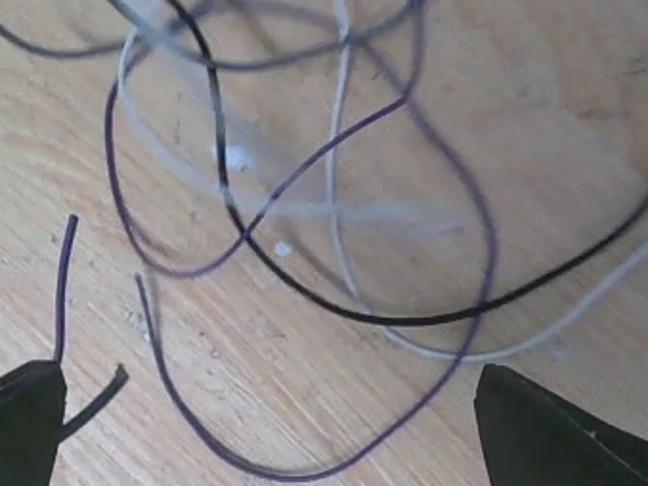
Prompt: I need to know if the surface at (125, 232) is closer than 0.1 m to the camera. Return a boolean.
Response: False

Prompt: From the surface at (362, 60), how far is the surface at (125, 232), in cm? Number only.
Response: 9.7

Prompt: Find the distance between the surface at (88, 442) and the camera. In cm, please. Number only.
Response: 24.9

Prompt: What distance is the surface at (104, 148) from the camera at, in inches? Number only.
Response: 10.0

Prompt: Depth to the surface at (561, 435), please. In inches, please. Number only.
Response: 4.3

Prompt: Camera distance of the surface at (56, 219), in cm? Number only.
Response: 25.5

